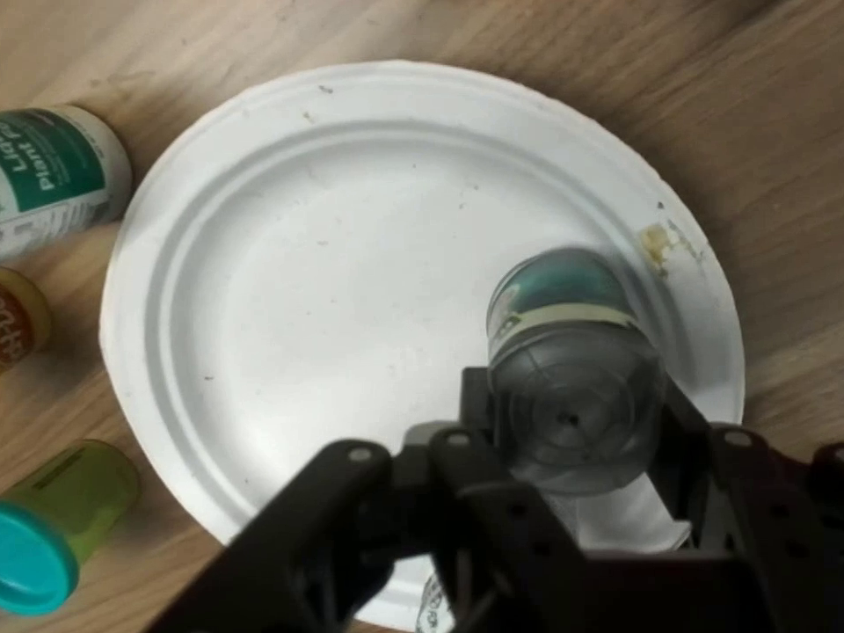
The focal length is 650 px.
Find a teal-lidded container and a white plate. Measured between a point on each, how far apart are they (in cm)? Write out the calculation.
Teal-lidded container: pixel (24, 537), depth: about 23.4 cm
White plate: pixel (344, 205), depth: about 21.5 cm
Difference in the image plane: about 16.7 cm
Depth difference = 23.4 - 21.5 = 1.9 cm
Straight-line distance = sqrt(difference in the image plane^2 + depth difference^2) = sqrt(16.7^2 + 1.9^2) = 16.8 cm
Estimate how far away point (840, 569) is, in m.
0.09
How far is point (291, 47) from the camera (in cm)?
19.9
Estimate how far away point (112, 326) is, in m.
0.23
